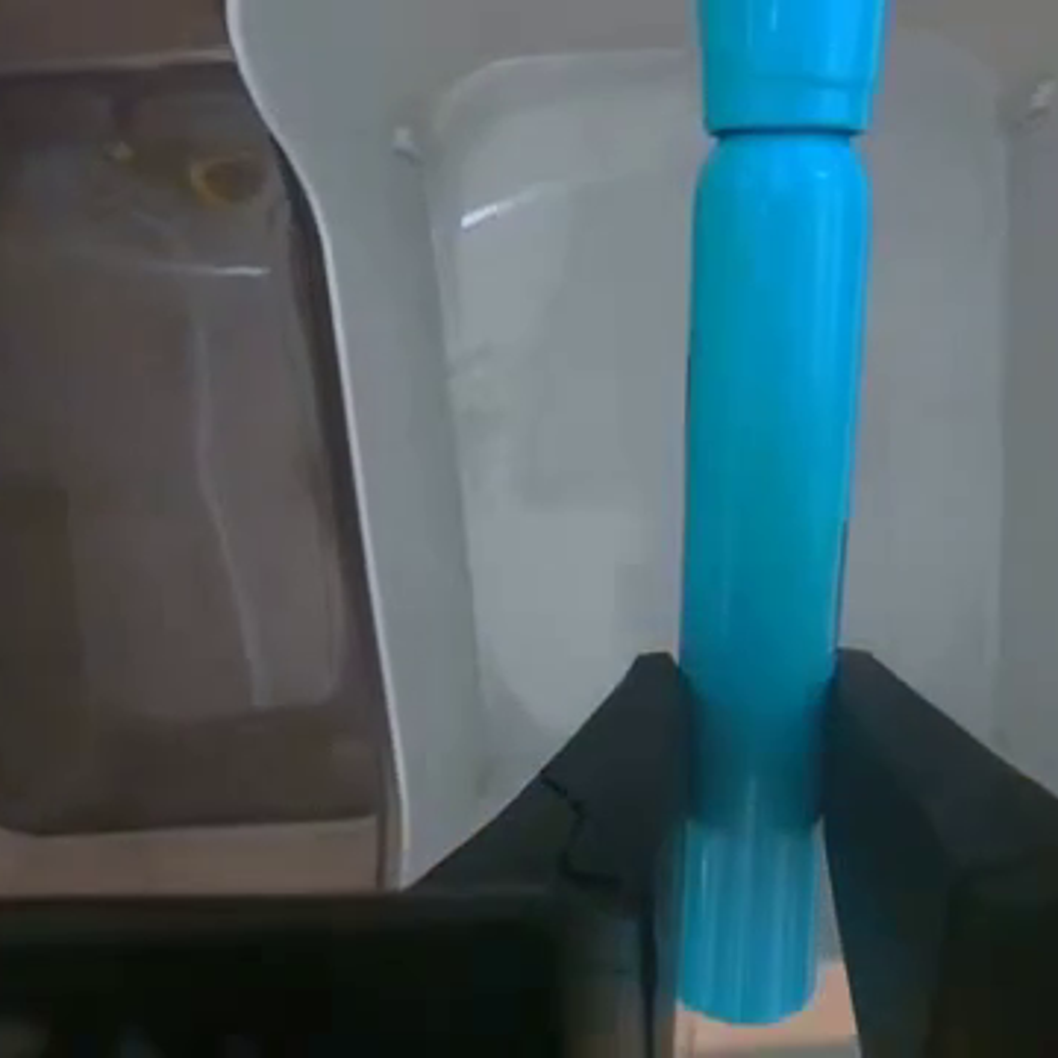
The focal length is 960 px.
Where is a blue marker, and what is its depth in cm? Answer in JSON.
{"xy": [789, 48], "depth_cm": 8.5}
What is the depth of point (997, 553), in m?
0.218
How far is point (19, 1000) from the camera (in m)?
0.035
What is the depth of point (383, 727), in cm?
21.8
